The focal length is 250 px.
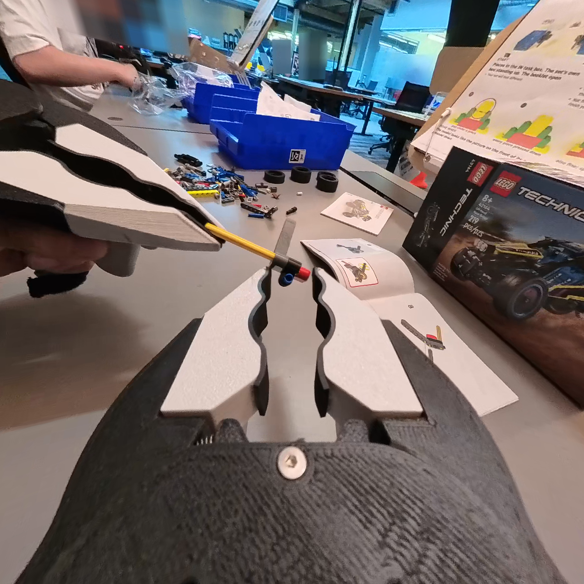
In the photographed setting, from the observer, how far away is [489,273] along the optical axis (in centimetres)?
26.4

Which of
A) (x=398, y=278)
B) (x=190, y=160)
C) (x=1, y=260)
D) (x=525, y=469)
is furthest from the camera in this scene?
(x=190, y=160)

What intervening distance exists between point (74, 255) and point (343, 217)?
1.237 feet

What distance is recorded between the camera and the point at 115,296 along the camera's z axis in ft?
0.733

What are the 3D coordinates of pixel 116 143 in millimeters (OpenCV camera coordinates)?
(-98, -83, 137)

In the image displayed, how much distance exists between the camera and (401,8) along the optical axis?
16.020 feet

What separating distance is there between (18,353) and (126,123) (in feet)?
2.383

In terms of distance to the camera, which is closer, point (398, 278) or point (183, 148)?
point (398, 278)

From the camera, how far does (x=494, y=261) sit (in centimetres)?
25.9

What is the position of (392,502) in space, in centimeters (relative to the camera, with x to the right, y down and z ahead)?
(1.8, 3.8, 4.4)

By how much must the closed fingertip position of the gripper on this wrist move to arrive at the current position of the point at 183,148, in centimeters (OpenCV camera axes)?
(-25.4, -32.0, 41.9)

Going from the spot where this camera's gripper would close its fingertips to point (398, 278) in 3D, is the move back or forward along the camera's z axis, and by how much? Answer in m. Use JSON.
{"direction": "forward", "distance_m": 0.141}

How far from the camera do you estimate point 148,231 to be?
11.7 cm

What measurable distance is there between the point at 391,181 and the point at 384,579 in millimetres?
752

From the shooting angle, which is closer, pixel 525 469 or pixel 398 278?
pixel 525 469

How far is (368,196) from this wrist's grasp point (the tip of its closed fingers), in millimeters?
458

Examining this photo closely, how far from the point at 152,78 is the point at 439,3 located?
692.3 cm

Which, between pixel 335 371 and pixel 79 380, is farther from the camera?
pixel 79 380

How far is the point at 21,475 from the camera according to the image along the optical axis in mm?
127

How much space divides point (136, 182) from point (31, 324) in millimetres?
159

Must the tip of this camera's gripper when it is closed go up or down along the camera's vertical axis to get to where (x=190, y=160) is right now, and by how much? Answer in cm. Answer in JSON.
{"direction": "up", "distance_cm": 24.9}

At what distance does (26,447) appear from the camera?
135 mm

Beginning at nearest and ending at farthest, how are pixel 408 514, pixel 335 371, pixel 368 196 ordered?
1. pixel 408 514
2. pixel 335 371
3. pixel 368 196

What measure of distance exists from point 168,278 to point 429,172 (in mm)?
433

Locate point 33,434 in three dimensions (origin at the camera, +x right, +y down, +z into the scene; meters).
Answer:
(-0.148, 0.082, 0.140)

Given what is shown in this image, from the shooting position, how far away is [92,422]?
0.150 metres

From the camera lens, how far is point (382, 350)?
0.080m
